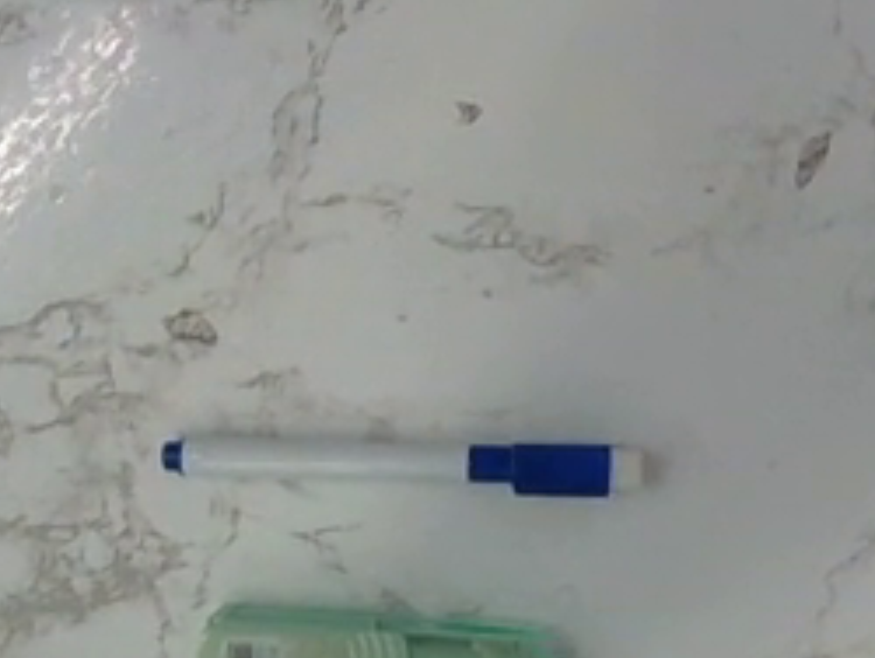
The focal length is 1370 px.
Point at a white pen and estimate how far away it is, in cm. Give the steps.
Position in the image: (530, 467)
Edges: (162, 459), (645, 472)
Span in pixels = sqrt((645 - 162)**2 + (472 - 459)**2) = 483 px
Physical span ~ 11.3 cm
Distance from the camera = focal length * physical span / span in pixels = 1370 * 11.3 / 483 = 32.1 cm
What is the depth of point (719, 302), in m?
0.325
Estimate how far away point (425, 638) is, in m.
0.324
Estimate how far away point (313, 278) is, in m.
0.321
